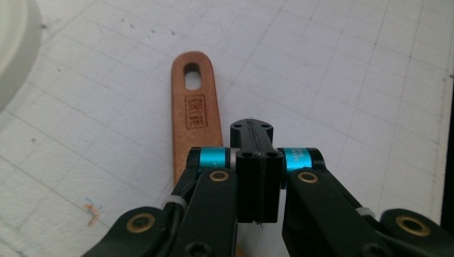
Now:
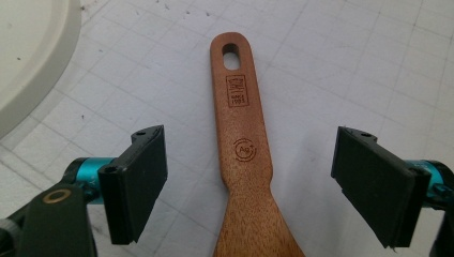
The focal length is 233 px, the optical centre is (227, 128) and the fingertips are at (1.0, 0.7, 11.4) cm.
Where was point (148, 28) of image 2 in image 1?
[111, 47]
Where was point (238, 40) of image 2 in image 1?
[200, 59]
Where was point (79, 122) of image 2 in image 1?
[29, 146]
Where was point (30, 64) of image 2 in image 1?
out of view
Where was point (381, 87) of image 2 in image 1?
[344, 105]
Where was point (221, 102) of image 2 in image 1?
[178, 123]
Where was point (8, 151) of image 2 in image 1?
out of view
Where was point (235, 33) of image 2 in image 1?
[197, 52]
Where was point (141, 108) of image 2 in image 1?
[98, 130]
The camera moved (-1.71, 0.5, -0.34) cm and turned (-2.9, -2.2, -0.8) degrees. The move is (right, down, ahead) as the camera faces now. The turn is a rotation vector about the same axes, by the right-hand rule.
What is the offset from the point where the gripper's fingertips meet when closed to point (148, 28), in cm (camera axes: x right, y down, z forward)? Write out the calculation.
Match in image 1: (111, 47)
Lens distortion: small
Without the rotation = (111, 47) rotated by (2.9, 2.2, 0.8) degrees = (121, 34)
Disparity in x = 121 - 148 = -27 px
Pixels from centre = 121 - 227 = -106 px
Depth = (focal length · move right - pixels from centre · move ahead) / disparity = (233 · (-1.71) - (-106) · (-0.34)) / (-27) = (-398.43 - 36.04) / (-27) = -434.47 / (-27) = 16.1 cm
Right of the camera = (x - centre x) · depth / focal length = (148 - 227) · 16.1 / 233 = -5.5 cm
Down from the camera = (y - centre y) · depth / focal length = (28 - 128) · 16.1 / 233 = -6.9 cm
Offset = (right, down, depth) - fingertips = (-5.5, -6.9, 16.1) - (1.0, 0.7, 11.4) = (-6.5, -7.6, 4.7) cm
Between the fingers? no
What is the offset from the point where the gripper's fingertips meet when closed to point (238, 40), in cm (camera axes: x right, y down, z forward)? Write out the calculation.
Match in image 1: (200, 59)
Lens distortion: small
Without the rotation = (200, 59) rotated by (2.9, 2.2, 0.8) degrees = (210, 46)
Disparity in x = 210 - 238 = -28 px
Pixels from centre = 210 - 227 = -17 px
Depth = (focal length · move right - pixels from centre · move ahead) / disparity = (233 · (-1.71) - (-17) · (-0.34)) / (-28) = (-398.43 - 5.78) / (-28) = -404.21 / (-28) = 14.4 cm
Right of the camera = (x - centre x) · depth / focal length = (238 - 227) · 14.4 / 233 = 0.7 cm
Down from the camera = (y - centre y) · depth / focal length = (40 - 128) · 14.4 / 233 = -5.4 cm
Offset = (right, down, depth) - fingertips = (0.7, -5.4, 14.4) - (1.0, 0.7, 11.4) = (-0.3, -6.1, 3.0) cm
Between the fingers? no
